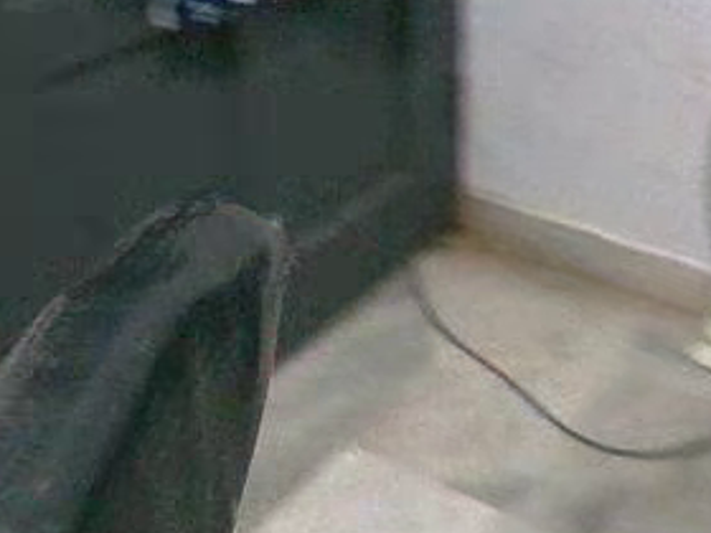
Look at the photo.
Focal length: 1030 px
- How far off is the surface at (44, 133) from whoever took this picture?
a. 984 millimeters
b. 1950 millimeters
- a
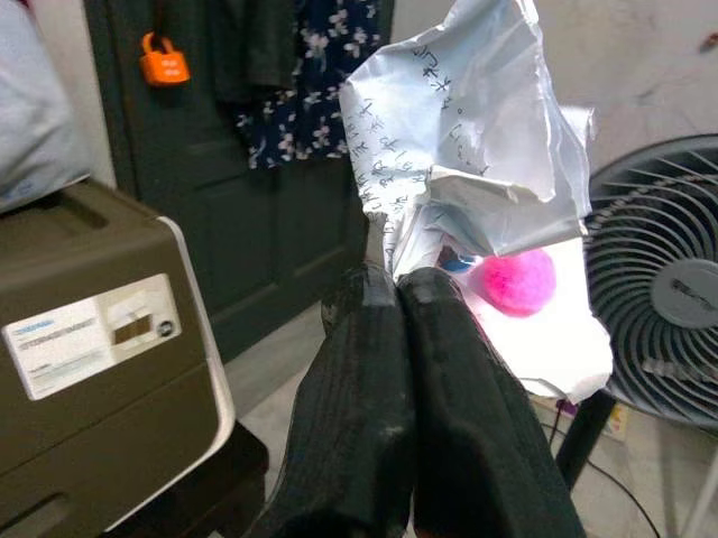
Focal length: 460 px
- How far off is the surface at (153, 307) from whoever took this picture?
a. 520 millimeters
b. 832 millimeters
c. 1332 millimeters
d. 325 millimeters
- d
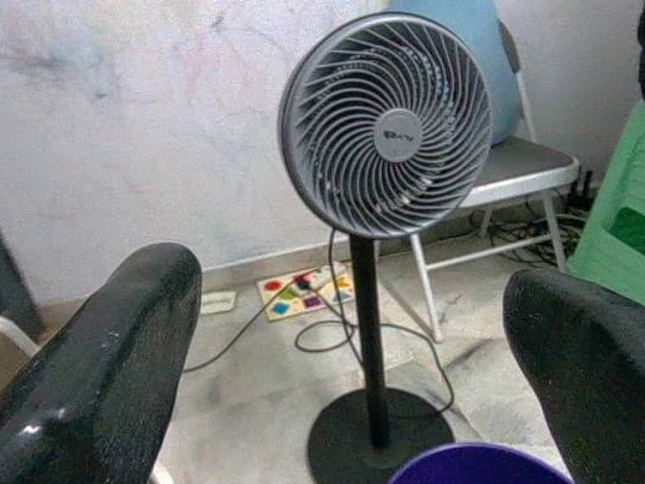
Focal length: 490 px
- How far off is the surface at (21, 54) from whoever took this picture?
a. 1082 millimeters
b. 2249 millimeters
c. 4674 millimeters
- a
